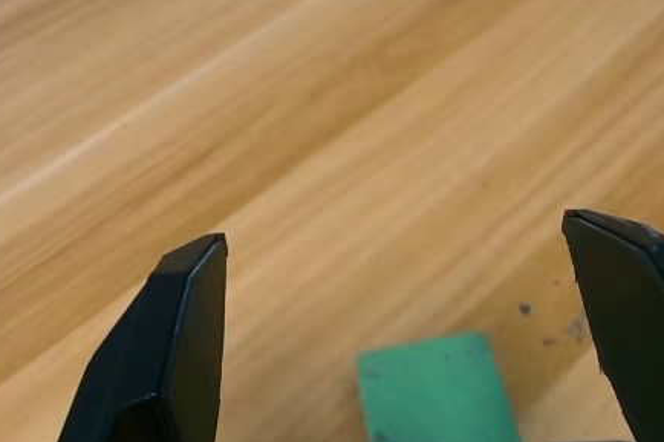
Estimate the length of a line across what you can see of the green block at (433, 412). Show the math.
Physical span ≈ 4.0 cm
Endpoints: (366, 425), (509, 398)
Span in the image = sqrt((509 - 366)^2 + (425 - 398)^2) = 146 px
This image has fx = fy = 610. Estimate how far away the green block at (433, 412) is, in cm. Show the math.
Distance from the camera = focal length * physical span / span in the image = 610 * 4.0 / 146 = 16.7 cm
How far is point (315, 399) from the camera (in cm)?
21.0
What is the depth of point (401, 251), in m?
0.241
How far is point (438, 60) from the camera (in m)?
0.303
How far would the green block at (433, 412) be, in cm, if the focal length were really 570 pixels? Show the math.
Distance from the camera = focal length * physical span / span in the image = 570 * 4.0 / 146 = 15.6 cm
